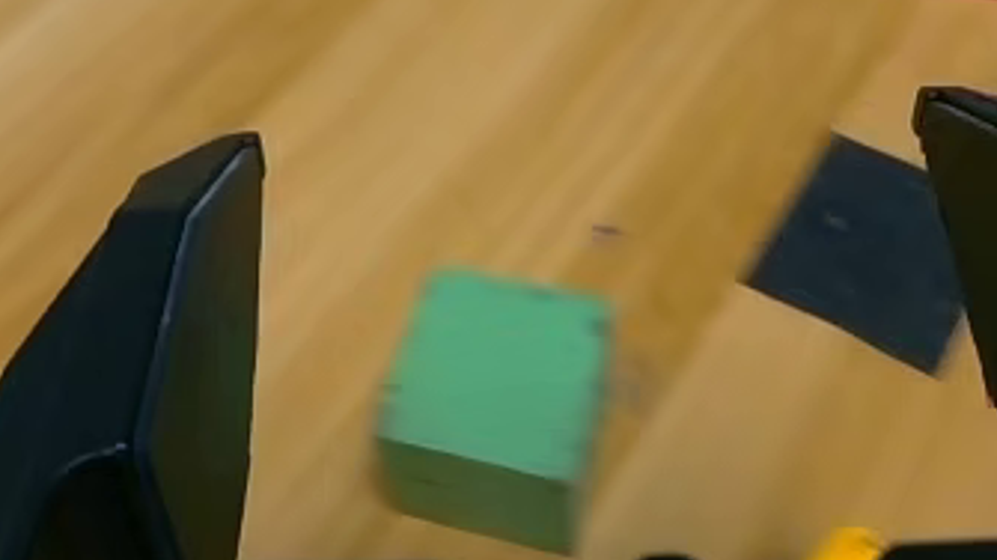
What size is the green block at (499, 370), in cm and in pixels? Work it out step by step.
Real span ~ 5.2 cm
Endpoints: (466, 531), (519, 281)
Span in pixels = sqrt((519 - 466)**2 + (531 - 281)**2) = 256 px
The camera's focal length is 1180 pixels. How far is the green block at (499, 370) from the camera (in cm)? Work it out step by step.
Distance = focal length * real span / span in pixels = 1180 * 5.2 / 256 = 24.0 cm
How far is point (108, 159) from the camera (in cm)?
31.1
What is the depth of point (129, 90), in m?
0.326
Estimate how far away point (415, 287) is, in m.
0.283
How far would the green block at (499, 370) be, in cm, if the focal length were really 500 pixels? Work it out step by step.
Distance = focal length * real span / span in pixels = 500 * 5.2 / 256 = 10.2 cm
